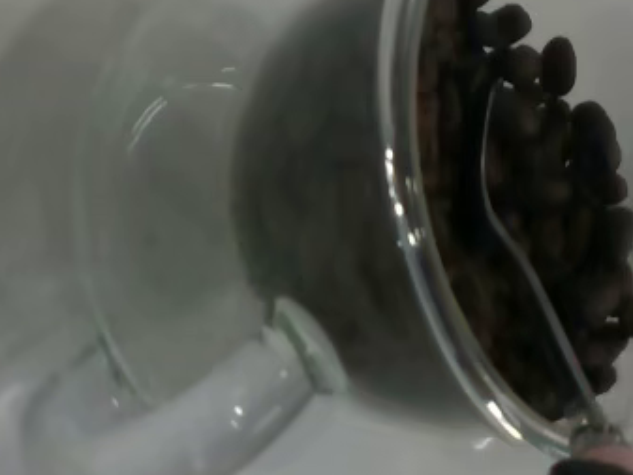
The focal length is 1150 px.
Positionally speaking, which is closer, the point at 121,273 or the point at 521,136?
the point at 521,136

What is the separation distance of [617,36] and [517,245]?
0.050 metres

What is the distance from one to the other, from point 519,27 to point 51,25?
8.4cm

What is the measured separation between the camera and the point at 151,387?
0.685 ft

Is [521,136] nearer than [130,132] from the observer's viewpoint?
Yes

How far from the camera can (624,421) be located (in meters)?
0.184

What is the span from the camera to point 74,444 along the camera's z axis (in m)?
0.200

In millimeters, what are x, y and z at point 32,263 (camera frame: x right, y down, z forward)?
(-50, 5, 199)

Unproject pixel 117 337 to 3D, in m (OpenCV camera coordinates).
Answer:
(-0.036, 0.018, 0.208)

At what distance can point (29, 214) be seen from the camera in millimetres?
200

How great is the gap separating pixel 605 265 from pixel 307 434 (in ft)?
0.266

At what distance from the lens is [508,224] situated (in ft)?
0.590

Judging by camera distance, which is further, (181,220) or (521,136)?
(181,220)

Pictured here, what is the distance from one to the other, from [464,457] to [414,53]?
148 millimetres

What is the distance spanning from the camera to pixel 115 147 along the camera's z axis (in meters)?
0.214

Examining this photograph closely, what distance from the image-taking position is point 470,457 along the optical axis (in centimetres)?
28.3

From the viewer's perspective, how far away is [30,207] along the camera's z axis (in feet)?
0.657

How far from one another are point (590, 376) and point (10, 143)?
105 millimetres

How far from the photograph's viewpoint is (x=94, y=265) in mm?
207

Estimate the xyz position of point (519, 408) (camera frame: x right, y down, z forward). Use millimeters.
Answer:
(28, 24, 164)
